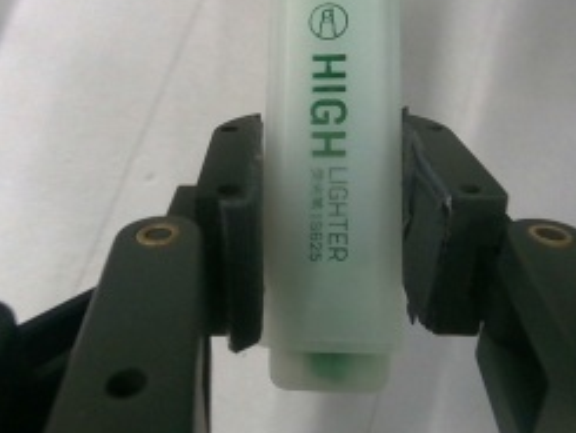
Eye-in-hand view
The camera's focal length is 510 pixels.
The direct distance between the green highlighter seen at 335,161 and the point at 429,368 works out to 74 mm.
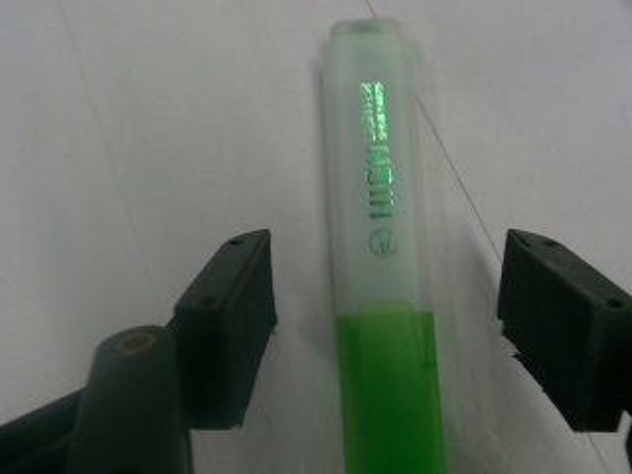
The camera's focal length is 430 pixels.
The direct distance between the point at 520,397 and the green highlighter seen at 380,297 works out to 46 mm.
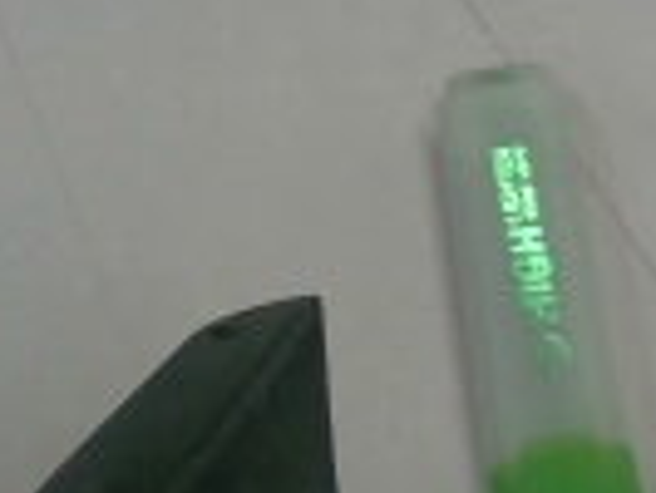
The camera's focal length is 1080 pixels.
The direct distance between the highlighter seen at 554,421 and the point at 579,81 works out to 82 mm.
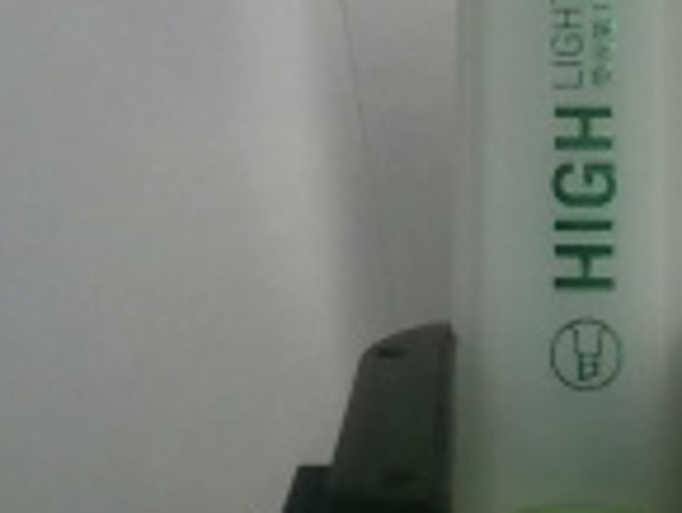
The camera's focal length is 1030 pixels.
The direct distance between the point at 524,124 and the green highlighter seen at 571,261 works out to 12 mm.
